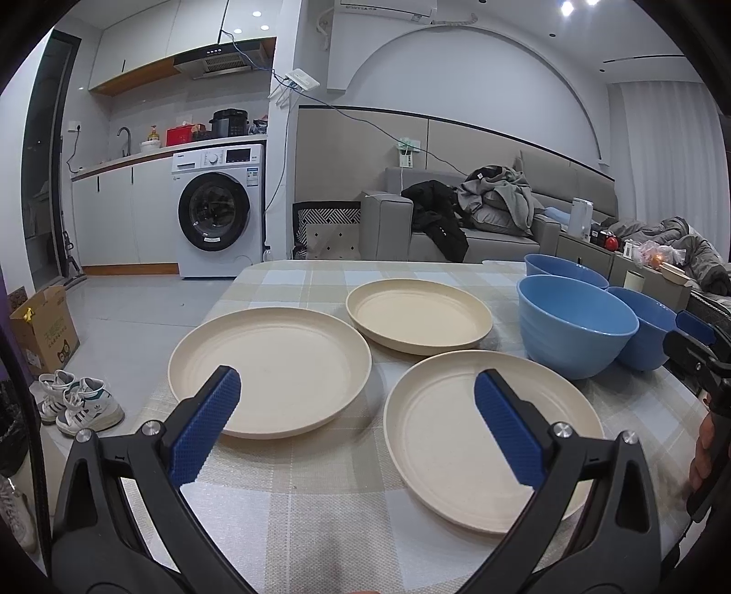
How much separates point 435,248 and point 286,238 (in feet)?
3.666

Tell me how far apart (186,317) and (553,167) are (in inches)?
152.08

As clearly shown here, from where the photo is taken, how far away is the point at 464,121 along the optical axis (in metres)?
2.259

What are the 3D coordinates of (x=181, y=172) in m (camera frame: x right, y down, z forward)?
(-1.398, -0.953, 1.819)

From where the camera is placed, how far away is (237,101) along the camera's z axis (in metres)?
1.991

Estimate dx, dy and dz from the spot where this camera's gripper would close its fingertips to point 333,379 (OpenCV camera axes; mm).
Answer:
(-23, 69, 180)

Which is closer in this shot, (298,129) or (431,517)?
(431,517)

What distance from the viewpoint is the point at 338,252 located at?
263.1 cm

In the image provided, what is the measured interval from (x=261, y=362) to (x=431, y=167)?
8.341 ft

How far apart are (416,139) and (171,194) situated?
87.14 inches

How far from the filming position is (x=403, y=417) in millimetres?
244

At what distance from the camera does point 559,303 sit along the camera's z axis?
0.381 m

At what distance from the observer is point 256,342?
370 mm

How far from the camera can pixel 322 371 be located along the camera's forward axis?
0.324 metres

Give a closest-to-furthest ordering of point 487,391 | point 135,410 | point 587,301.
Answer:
1. point 487,391
2. point 587,301
3. point 135,410

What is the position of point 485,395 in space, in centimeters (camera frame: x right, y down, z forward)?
(5.0, 4.0, 9.3)

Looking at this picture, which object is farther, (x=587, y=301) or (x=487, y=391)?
(x=587, y=301)

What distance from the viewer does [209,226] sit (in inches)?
80.83

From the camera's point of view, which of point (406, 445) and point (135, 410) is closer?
point (406, 445)

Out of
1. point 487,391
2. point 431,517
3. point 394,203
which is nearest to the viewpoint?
point 487,391

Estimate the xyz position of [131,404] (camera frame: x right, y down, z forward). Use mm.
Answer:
(-939, 488, 831)

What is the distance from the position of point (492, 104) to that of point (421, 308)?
2.940m

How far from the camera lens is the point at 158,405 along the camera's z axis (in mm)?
228

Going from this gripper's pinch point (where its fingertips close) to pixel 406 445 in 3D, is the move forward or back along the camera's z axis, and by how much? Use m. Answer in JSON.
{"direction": "forward", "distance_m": 0.086}

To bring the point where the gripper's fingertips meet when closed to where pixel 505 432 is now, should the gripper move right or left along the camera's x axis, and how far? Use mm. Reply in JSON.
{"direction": "right", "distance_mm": 51}

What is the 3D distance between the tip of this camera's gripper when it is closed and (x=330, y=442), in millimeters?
143

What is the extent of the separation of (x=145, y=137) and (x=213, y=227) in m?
1.384
